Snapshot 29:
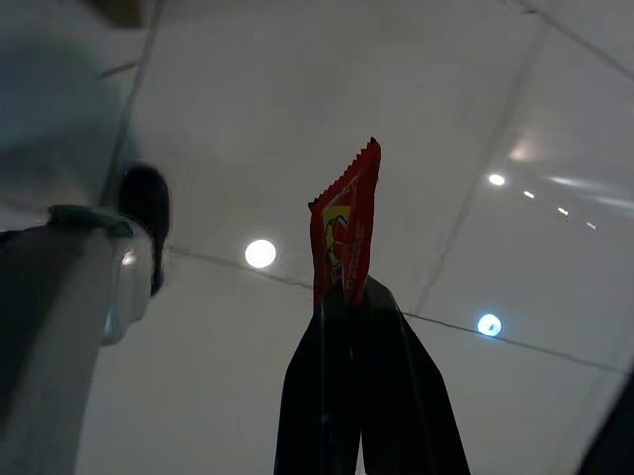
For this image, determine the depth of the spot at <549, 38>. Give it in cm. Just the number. 73.6
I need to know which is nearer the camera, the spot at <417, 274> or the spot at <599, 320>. spot at <417, 274>
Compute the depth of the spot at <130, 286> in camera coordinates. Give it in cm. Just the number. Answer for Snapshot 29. 28.2
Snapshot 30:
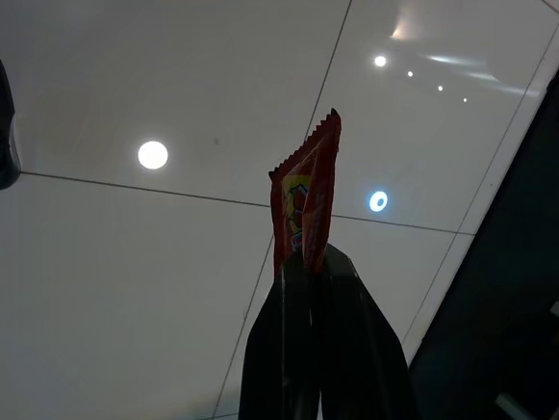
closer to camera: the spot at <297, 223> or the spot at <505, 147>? spot at <297, 223>
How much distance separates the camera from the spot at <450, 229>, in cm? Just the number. 107.6
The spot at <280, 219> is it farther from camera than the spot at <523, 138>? no
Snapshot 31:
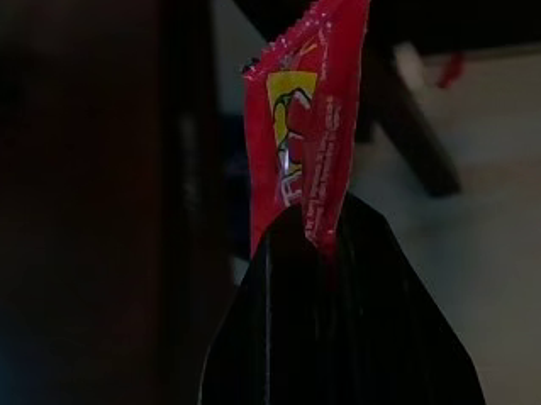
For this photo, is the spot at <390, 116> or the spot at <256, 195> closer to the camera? spot at <256, 195>
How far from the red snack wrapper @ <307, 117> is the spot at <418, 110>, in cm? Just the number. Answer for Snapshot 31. 76.1
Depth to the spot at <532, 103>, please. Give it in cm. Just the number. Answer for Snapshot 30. 101.3
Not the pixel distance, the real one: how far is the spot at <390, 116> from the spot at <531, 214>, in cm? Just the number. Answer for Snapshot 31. 27.8
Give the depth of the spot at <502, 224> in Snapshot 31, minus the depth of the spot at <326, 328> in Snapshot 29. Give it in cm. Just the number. 88.6
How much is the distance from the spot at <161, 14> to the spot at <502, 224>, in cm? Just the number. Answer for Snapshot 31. 81.7
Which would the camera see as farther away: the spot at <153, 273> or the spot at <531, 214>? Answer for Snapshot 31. spot at <531, 214>
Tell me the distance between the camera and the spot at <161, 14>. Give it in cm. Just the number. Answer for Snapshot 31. 24.0
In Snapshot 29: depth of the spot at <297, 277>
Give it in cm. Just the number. 68.8
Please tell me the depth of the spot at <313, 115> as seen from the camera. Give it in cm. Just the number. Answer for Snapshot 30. 73.7
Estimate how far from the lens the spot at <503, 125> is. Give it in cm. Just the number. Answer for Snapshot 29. 74.6
